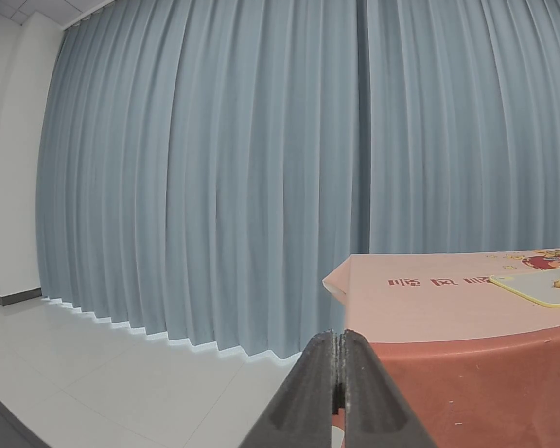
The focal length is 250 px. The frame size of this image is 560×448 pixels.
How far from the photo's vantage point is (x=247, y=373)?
1362 mm

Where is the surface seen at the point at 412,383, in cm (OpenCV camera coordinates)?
(13.3, 17.3, 22.0)

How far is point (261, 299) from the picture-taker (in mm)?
1506

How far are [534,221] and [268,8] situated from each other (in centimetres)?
213.3

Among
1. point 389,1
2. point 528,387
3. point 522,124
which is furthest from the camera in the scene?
point 389,1

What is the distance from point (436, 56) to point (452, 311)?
146.0cm

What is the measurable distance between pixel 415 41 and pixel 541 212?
1.265m

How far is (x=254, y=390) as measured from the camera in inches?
47.70

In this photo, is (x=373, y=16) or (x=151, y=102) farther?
(x=151, y=102)

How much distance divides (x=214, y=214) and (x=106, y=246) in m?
1.005

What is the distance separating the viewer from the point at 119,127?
168.0 centimetres

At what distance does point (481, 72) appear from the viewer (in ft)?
3.313

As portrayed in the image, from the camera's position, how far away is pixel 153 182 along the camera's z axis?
5.293 feet

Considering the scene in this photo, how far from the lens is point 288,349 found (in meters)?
1.461

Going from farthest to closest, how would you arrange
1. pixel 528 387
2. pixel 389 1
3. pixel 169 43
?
pixel 169 43
pixel 389 1
pixel 528 387

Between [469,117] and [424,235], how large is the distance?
0.726 m

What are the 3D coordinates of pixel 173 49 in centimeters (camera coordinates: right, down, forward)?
(-82.0, -122.2, 154.7)

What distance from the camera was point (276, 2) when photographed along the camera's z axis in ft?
4.338

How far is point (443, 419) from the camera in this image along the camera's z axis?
212 mm

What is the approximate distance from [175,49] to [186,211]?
45.66 inches

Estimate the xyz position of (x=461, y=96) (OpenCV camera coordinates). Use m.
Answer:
(0.997, -0.719, 1.074)

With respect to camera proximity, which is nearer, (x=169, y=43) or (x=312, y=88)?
(x=312, y=88)

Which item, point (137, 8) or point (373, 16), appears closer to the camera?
point (373, 16)
